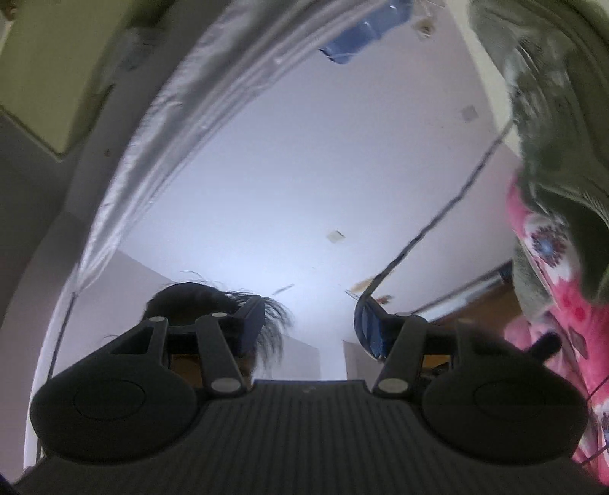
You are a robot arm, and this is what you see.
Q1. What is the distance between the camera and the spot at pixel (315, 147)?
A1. 139.4 cm

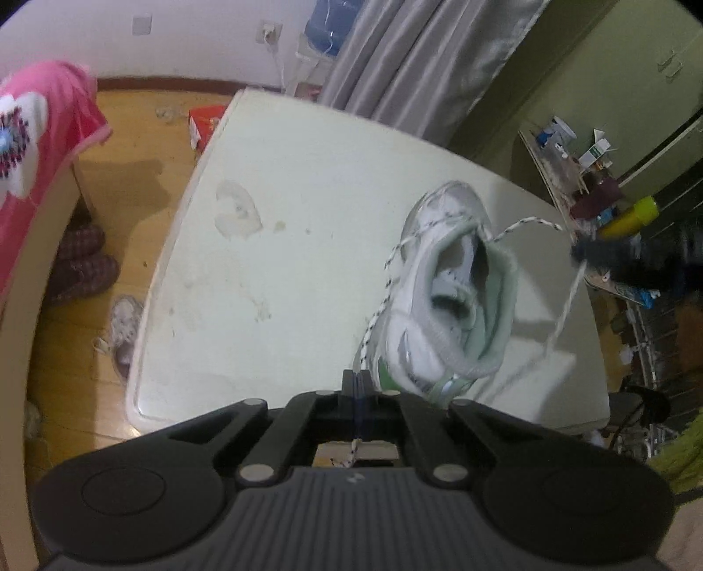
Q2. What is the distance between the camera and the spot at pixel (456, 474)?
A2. 5.9 cm

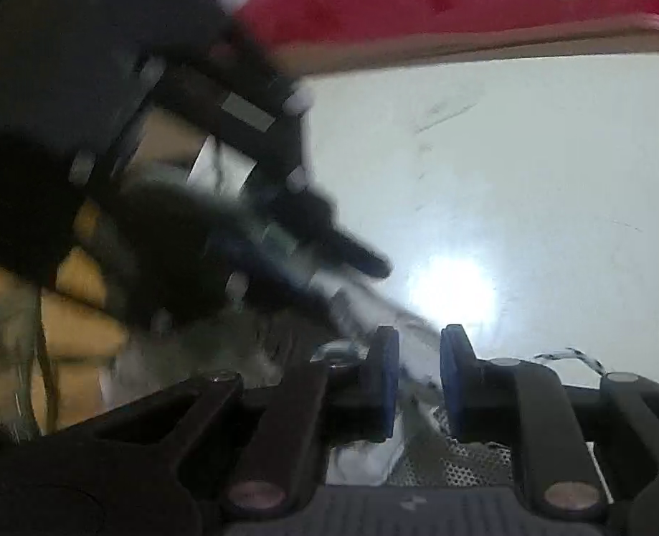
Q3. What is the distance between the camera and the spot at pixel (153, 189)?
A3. 18.0 cm

